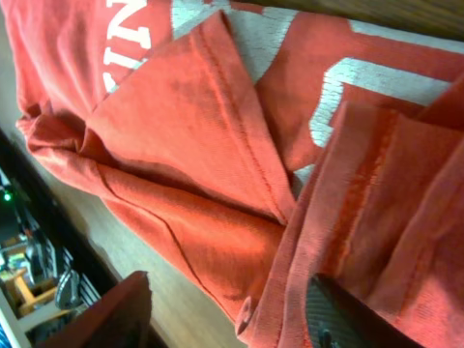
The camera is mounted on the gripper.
Operator: how much left or right till im lined up with the cloth at (271, 131)
Robot: 1.6 centimetres to the right.
Operator: Is the cloth at (271, 131) beyond where the jaws end up after a 2 centimetres advance along their pointing direction?
Robot: Yes.
Operator: As viewed from the wrist camera, by how much is the cloth at (271, 131) above or below the gripper's line?
Robot: 3.7 centimetres up.
